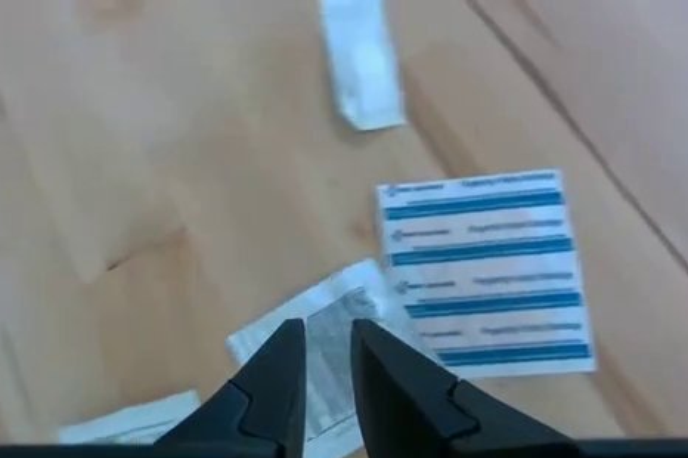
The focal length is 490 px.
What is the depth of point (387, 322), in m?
0.153
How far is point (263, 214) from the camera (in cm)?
16.9
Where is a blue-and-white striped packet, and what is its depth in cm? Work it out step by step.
Pixel: (477, 237)
Edge pixels: (470, 177), (498, 375)
Size in pixels = √((498 − 470)² + (375 − 177)²) = 200 px
Physical size ≈ 6.4 cm
Distance from the camera = focal length × physical size / size in pixels = 490 × 6.4 / 200 = 15.7 cm
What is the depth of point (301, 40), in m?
0.181
